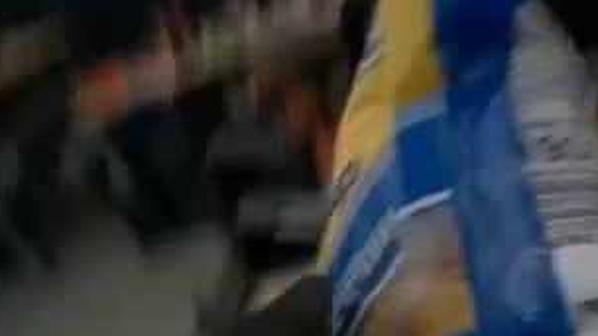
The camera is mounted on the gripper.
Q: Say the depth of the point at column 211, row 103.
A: 2986mm
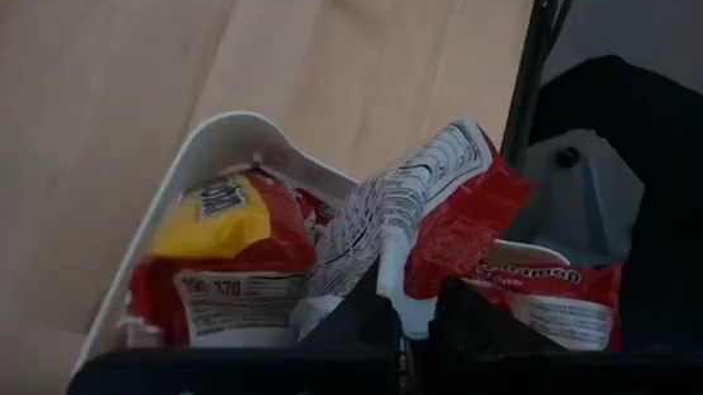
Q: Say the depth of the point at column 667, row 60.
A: 1235mm
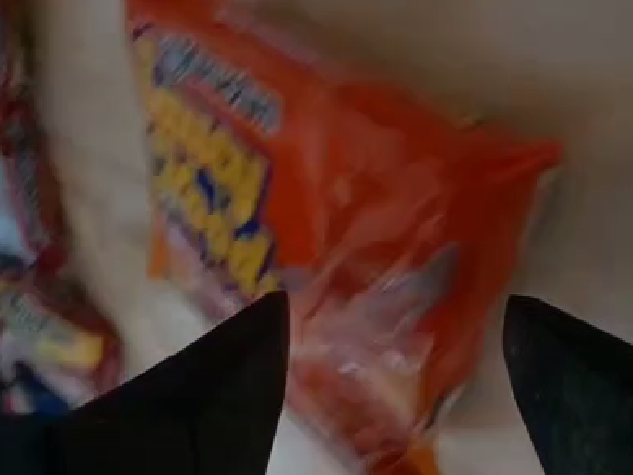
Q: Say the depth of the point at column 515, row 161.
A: 96mm
